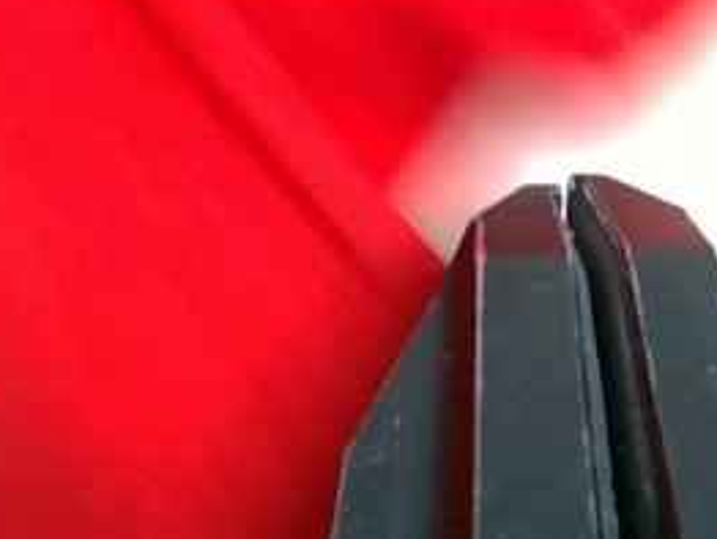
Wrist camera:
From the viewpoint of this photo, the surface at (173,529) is 8.5 centimeters away.
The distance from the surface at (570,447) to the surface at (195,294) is 4.0 centimeters.
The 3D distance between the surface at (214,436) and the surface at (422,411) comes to 2.5 centimeters.
